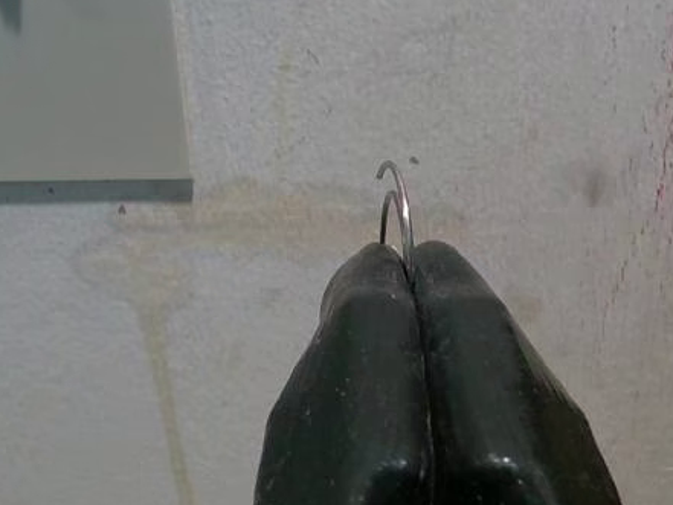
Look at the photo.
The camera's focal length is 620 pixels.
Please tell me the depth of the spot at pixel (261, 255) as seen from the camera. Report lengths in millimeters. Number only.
285
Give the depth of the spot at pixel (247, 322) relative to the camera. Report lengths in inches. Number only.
11.8
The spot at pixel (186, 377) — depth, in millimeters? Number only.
316
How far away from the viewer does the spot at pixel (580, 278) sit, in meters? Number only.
0.276
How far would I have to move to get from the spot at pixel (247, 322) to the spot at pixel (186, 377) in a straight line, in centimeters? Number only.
4.8
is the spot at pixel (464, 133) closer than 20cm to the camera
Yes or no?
No
